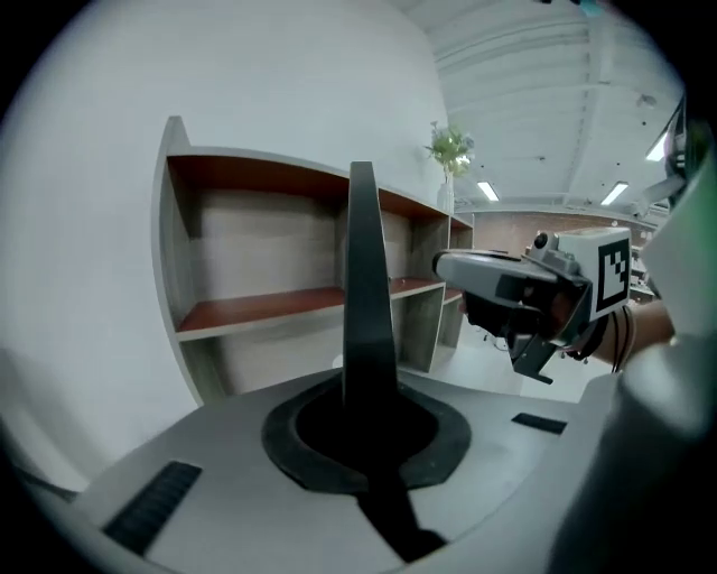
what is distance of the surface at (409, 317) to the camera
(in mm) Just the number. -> 612
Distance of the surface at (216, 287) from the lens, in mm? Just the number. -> 260
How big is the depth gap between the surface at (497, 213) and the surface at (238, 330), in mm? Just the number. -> 4214
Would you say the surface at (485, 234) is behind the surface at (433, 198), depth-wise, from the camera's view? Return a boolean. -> True
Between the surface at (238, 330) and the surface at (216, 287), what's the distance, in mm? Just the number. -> 141
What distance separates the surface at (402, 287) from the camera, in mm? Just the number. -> 421
